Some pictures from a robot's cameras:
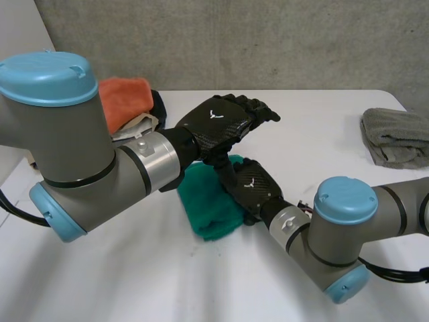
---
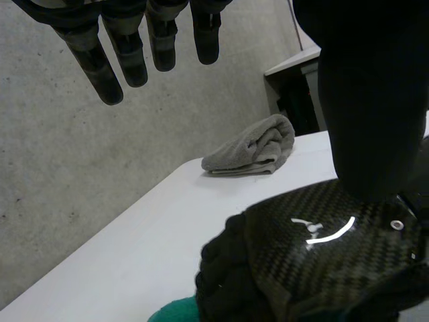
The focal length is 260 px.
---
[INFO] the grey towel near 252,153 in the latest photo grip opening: 104 mm
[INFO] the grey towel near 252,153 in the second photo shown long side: 204 mm
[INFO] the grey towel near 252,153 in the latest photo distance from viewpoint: 575 mm
